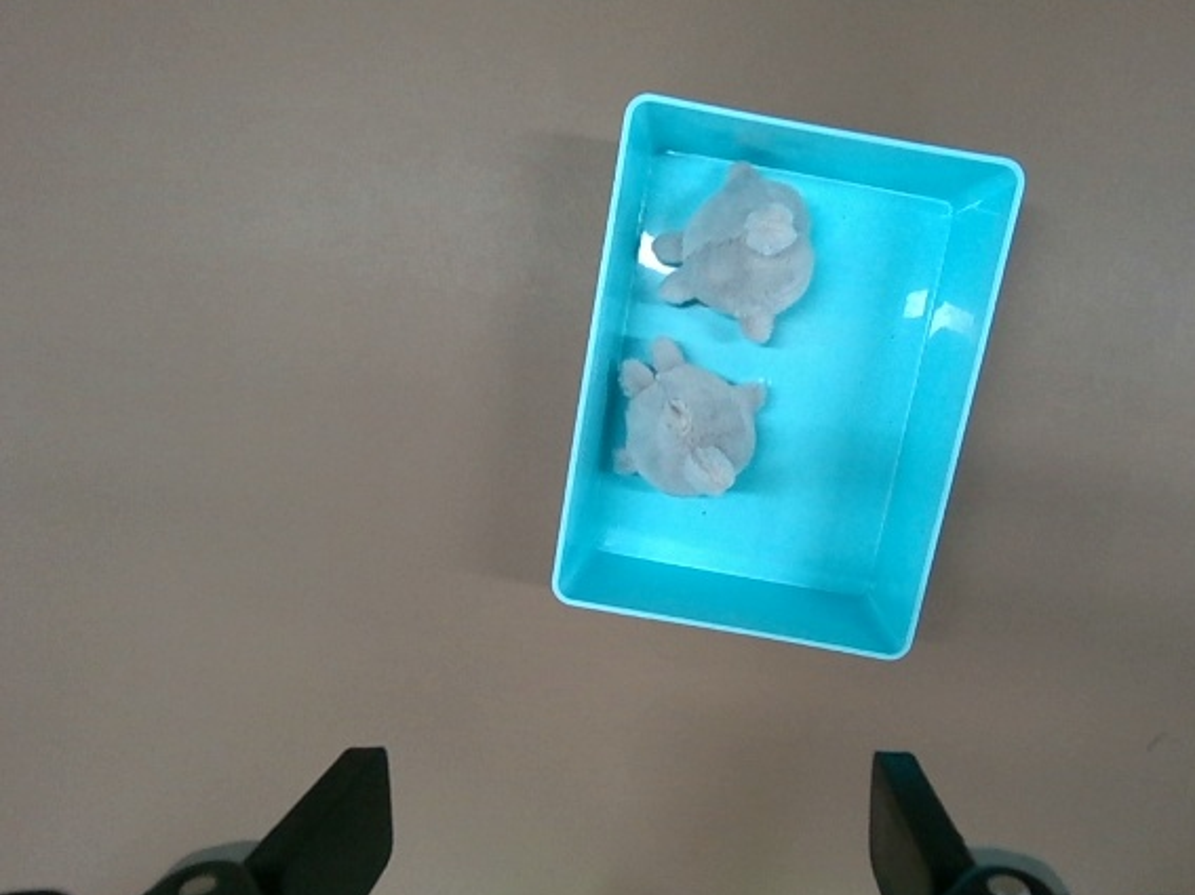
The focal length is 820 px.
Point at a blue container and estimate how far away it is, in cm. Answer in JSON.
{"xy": [816, 550], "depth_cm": 63.4}
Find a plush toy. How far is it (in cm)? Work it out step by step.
Location: (690, 420)
Endpoints: (626, 397), (751, 454)
Span in pixels = √((751 − 626)² + (454 − 397)²) = 137 px
Actual span ≈ 9.5 cm
Distance from the camera = focal length × actual span ÷ span in pixels = 820 × 9.5 ÷ 137 = 56.9 cm
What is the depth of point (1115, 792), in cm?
66.9
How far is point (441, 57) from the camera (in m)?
0.570
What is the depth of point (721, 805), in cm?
67.8
